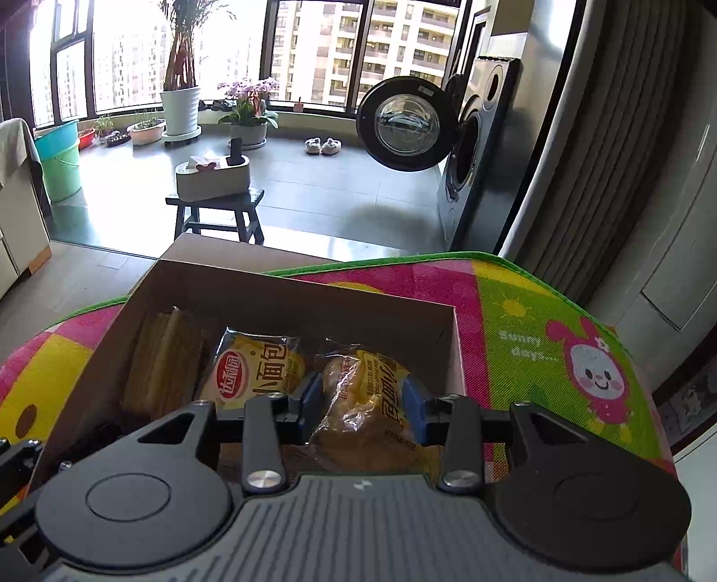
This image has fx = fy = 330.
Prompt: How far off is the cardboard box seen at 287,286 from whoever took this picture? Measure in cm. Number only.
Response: 19

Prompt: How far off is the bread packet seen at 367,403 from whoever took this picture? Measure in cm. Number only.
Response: 14

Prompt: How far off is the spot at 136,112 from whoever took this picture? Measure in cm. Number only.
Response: 212

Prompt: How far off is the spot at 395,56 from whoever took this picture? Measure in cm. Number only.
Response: 188

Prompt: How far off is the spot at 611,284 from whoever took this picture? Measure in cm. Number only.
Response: 66

